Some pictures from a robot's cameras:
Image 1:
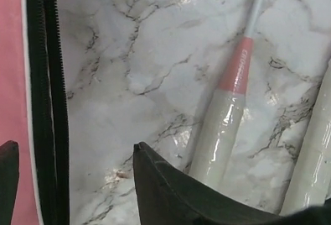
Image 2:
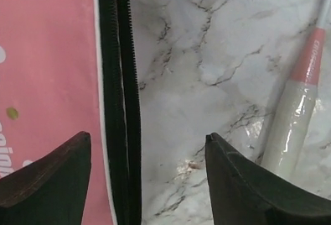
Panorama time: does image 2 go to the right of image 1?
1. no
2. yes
1
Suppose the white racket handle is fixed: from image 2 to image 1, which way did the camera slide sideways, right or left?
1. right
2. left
1
